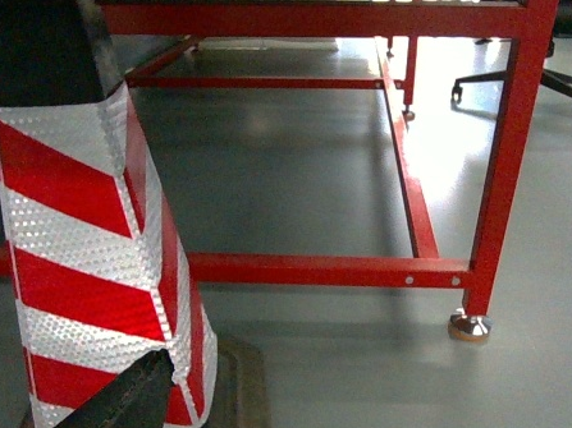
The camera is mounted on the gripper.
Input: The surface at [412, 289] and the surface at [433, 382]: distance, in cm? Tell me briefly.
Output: 27.0 cm or so.
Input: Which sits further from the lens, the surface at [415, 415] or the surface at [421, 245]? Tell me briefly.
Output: The surface at [421, 245] is the farther one.
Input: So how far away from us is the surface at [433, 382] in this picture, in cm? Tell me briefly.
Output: Depth: 84.2 cm.
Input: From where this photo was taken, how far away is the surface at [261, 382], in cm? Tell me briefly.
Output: 82.6 cm from the camera.
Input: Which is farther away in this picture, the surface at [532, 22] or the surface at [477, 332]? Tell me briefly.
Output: I'd go with the surface at [477, 332].
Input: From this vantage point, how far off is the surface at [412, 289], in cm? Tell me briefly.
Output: It's 108.0 cm away.
